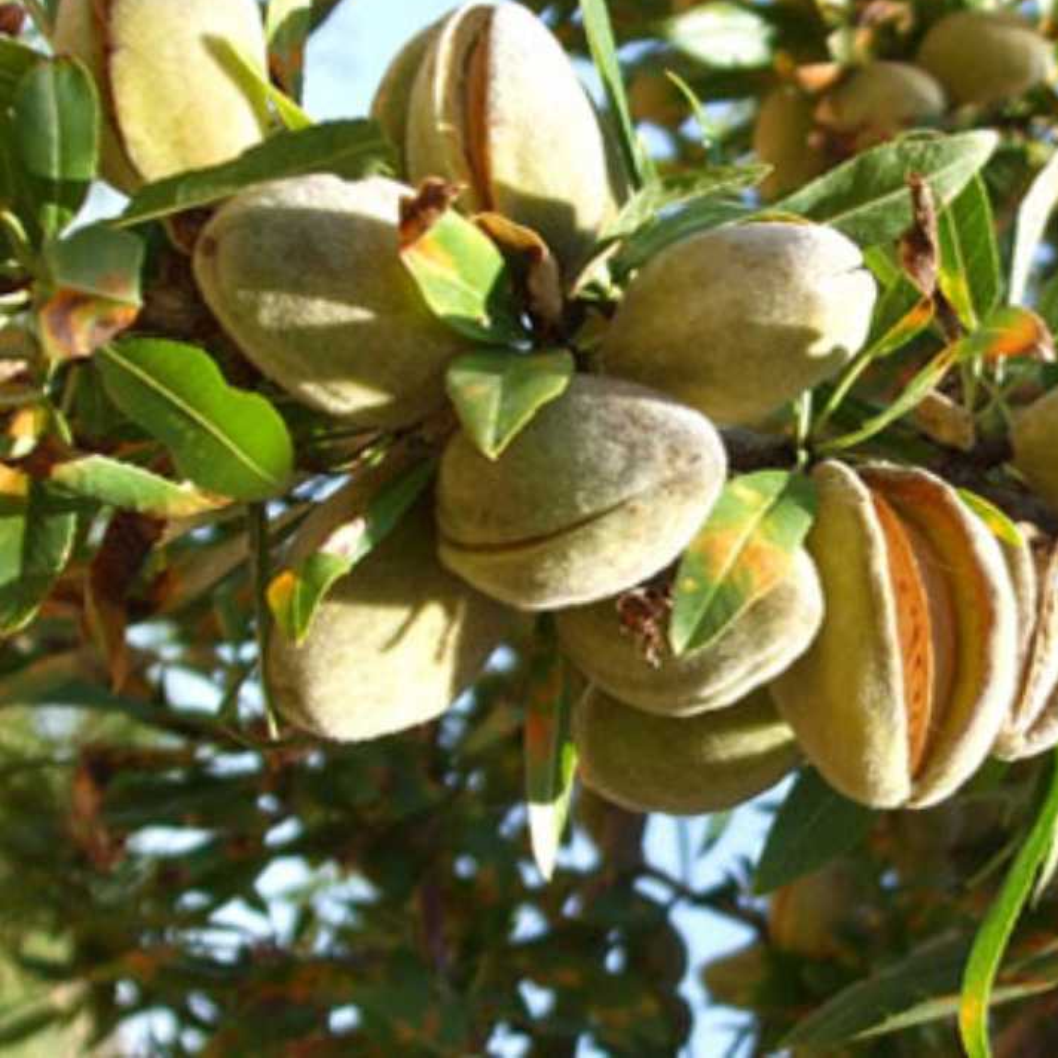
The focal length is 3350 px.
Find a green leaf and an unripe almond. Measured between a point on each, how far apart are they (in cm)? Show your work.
Green leaf: pixel (595, 5), depth ≈ 40.9 cm
Unripe almond: pixel (902, 639), depth ≈ 38.3 cm
Offset across the image ≈ 8.4 cm
Depth offset = 40.9 - 38.3 = 2.6 cm
Total distance = √(offset across the image² + depth offset²) = √(8.4² + 2.6²) = 8.8 cm
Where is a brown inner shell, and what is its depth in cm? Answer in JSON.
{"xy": [911, 629], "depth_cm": 38.4}
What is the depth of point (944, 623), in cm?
38.5
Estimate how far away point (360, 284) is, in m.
0.363
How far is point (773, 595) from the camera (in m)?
0.376
